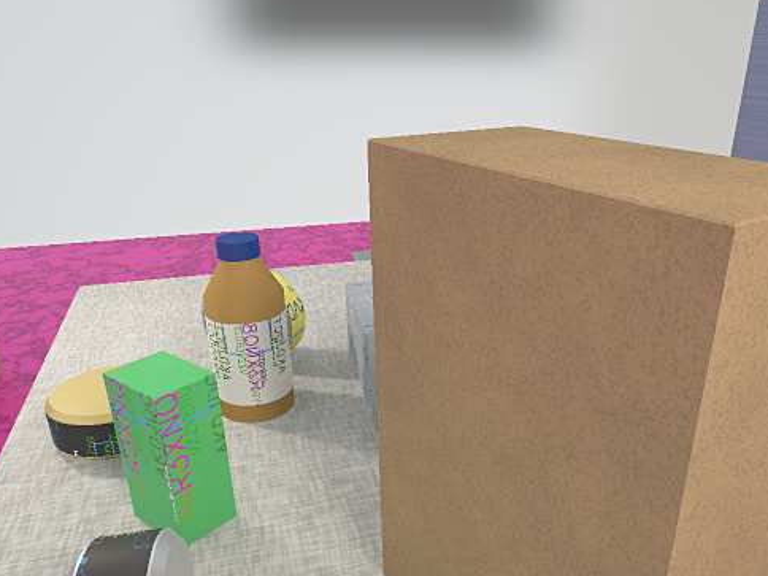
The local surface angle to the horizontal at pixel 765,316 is 90 degrees.
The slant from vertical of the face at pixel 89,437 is 0 degrees.
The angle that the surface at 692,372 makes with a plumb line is 0 degrees.
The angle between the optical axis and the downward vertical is 70 degrees.
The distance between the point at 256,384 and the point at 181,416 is 138 mm.
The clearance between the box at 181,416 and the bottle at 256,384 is 80 mm.
